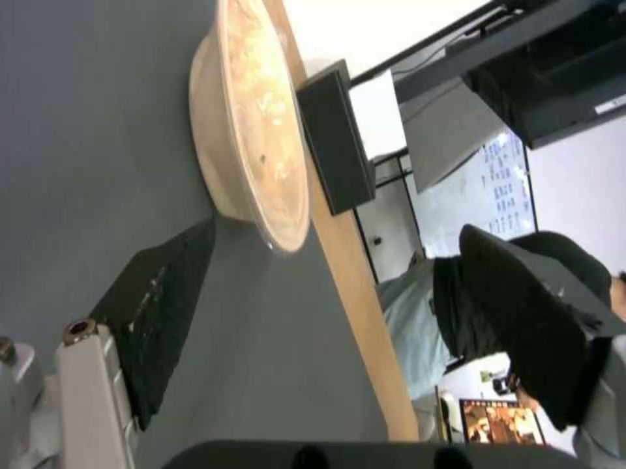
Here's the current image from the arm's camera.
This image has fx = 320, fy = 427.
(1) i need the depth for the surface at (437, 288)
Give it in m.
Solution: The depth is 1.312 m.
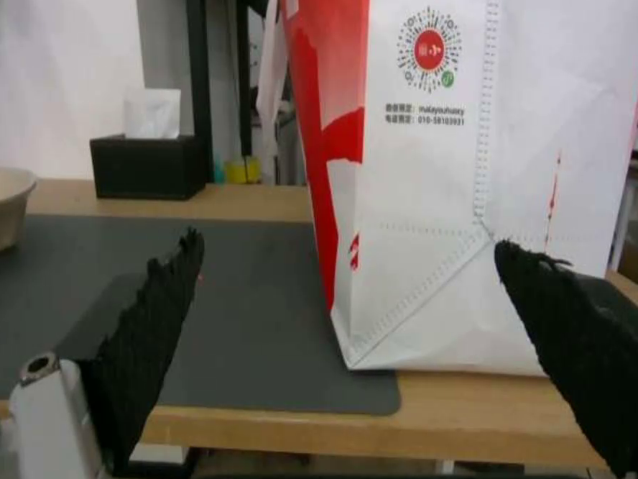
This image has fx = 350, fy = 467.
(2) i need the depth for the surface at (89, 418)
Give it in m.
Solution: The depth is 0.070 m.
